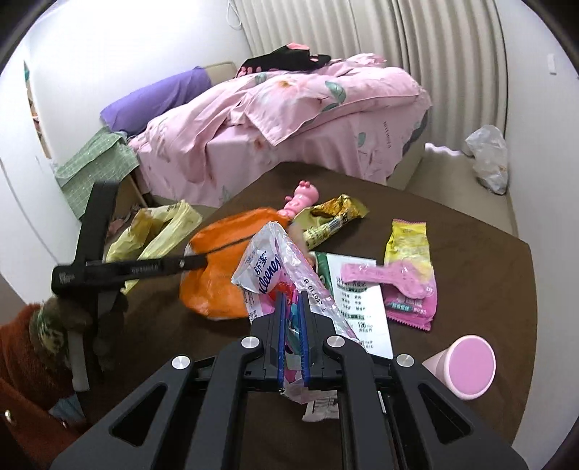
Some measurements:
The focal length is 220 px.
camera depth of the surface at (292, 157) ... 0.447 m
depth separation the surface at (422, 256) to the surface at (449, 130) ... 1.150 m
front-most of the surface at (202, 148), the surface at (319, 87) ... The surface at (319, 87)
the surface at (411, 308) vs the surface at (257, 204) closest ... The surface at (411, 308)
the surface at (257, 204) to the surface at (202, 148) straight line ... 0.402 m
